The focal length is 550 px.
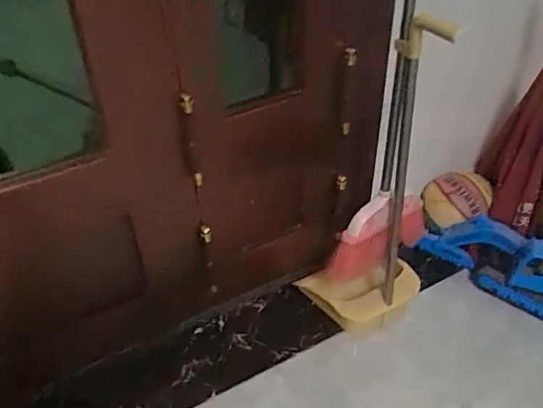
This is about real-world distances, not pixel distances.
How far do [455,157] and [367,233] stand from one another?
542 millimetres

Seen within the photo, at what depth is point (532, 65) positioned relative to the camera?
4.625ft

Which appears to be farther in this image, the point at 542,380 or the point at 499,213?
the point at 499,213

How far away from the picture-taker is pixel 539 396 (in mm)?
1260

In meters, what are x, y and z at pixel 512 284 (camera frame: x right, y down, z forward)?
(0.616, 0.205, 1.413)

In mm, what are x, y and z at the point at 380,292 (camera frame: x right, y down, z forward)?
(275, 223, 1385)

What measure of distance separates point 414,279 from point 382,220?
0.292 metres

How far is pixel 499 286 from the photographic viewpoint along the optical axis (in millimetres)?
1447

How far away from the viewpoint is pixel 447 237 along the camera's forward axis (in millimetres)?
1497

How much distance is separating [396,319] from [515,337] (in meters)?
0.351

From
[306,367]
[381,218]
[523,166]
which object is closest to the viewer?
[381,218]

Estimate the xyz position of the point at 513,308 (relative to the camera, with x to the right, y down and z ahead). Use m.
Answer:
(0.642, 0.277, 1.462)

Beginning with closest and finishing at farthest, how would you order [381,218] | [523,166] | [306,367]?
[381,218], [306,367], [523,166]

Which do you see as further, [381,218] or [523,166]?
[523,166]

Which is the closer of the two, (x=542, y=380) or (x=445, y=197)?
(x=542, y=380)

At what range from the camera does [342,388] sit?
1.342m

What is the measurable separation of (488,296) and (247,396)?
70.3 centimetres

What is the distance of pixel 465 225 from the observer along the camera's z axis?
1.474 m

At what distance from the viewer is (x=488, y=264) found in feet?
4.847

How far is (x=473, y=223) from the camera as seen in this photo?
4.800 feet

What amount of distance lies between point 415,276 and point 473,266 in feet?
0.595

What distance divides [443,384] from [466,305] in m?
0.286

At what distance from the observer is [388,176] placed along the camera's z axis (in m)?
1.160
